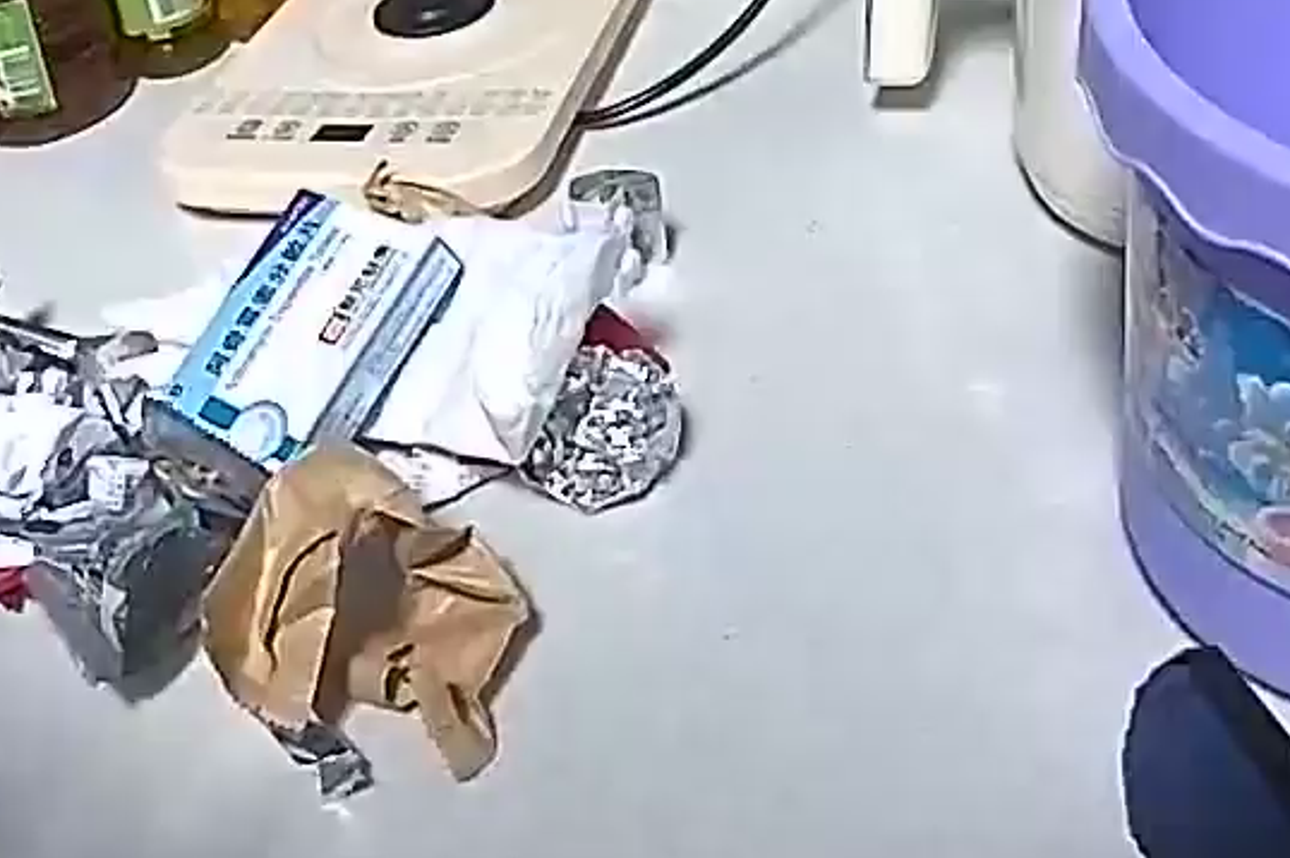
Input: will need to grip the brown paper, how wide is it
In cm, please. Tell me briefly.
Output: Probably around 7.9 cm.
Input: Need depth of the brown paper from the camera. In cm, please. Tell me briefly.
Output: Somewhere near 36.7 cm.
